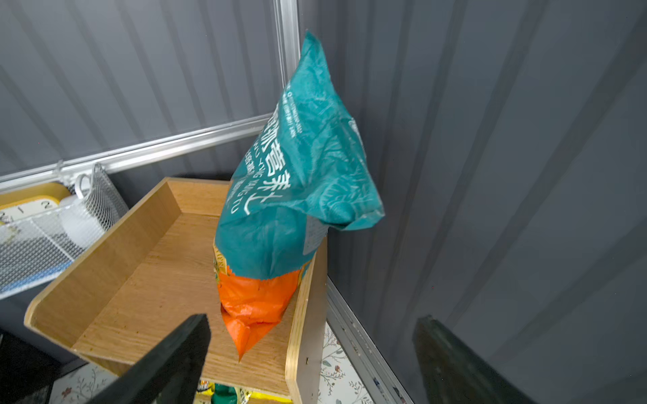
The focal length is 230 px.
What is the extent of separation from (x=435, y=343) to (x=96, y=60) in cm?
53.7

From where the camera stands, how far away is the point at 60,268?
1.138 feet

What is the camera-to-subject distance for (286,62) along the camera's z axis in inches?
18.97

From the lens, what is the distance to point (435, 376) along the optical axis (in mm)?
86

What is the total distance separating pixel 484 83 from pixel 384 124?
131 mm

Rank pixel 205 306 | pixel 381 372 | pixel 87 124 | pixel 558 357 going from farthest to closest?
pixel 381 372, pixel 87 124, pixel 205 306, pixel 558 357

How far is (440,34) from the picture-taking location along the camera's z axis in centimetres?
21.8

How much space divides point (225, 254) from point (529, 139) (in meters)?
0.278

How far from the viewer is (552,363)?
220mm

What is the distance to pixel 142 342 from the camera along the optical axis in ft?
0.986

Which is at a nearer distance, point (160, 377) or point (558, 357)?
point (160, 377)

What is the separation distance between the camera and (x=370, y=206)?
0.425ft

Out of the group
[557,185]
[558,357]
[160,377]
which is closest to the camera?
[160,377]

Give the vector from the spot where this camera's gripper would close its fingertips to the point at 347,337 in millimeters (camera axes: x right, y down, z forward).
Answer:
(84, 287, 497)

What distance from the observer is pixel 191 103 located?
44.8cm

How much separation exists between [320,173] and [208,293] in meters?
0.285

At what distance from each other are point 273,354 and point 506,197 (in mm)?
303

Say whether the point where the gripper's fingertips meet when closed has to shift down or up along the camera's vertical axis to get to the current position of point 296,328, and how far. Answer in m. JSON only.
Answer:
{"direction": "down", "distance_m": 0.072}

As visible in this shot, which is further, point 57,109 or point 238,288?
point 57,109

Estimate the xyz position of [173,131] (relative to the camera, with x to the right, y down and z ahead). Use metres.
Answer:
(-0.285, -0.127, 0.455)

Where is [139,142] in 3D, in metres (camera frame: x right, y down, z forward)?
(-0.340, -0.101, 0.436)

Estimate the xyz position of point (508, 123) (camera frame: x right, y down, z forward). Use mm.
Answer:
(164, -60, 192)

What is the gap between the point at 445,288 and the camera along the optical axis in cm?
31.3

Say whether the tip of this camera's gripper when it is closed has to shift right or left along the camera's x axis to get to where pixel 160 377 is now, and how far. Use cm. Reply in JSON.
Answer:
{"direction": "left", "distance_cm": 4.6}

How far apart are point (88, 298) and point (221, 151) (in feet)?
1.064

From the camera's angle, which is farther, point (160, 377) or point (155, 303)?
point (155, 303)

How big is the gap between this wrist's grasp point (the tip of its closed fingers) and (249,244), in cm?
13.0
